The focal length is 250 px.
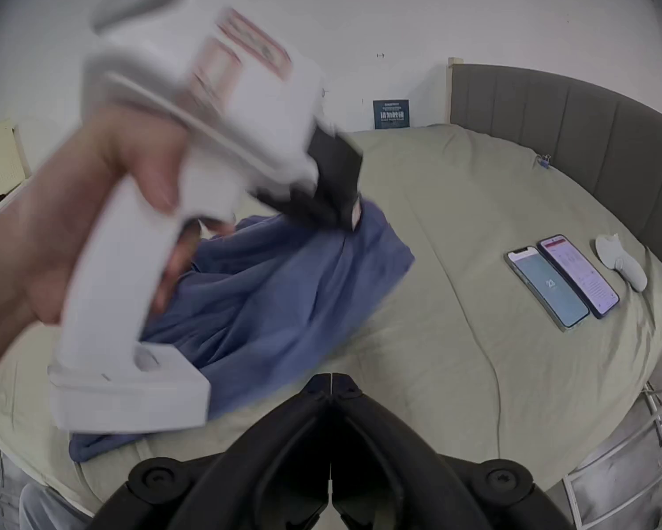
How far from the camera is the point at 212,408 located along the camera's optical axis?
19.1 cm

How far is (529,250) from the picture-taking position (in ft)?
1.024

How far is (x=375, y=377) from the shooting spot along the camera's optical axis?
0.214m

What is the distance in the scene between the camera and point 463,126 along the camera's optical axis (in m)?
0.870

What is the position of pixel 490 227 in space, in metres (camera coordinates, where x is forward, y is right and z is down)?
(0.364, 0.268, -0.064)

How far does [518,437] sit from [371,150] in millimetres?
726

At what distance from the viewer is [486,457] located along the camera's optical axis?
141mm

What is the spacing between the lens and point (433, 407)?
18.6 centimetres

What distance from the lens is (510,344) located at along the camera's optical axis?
217mm

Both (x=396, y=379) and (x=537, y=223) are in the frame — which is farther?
(x=537, y=223)

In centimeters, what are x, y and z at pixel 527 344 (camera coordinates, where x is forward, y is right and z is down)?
(21.2, 21.7, 8.7)

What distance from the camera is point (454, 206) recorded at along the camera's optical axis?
41.6 cm

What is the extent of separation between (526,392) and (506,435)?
5.1cm

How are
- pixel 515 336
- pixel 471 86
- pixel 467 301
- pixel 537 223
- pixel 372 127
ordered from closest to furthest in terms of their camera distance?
pixel 515 336 < pixel 467 301 < pixel 537 223 < pixel 471 86 < pixel 372 127

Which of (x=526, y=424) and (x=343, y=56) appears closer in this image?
(x=526, y=424)

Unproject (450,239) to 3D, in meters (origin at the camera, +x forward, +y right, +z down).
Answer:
(0.350, 0.180, -0.039)

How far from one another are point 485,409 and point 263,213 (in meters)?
0.452

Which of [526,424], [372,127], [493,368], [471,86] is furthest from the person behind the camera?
[372,127]

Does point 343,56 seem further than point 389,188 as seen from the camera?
Yes

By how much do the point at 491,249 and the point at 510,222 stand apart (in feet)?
0.332

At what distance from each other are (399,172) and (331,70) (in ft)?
2.410

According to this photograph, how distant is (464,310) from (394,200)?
0.256 meters

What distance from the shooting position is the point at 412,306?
0.271m
